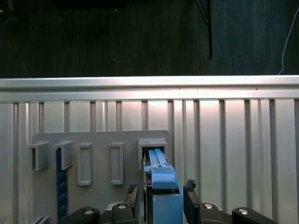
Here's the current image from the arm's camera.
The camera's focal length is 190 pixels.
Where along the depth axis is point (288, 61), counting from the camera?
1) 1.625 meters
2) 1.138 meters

2)

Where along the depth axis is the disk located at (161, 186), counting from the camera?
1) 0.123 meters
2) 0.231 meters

1)

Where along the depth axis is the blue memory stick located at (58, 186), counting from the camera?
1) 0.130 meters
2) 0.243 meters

2)

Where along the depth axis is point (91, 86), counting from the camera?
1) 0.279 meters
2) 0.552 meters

1)

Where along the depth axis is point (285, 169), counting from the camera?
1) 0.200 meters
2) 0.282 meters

2)

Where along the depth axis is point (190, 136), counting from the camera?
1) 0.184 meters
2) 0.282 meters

2)

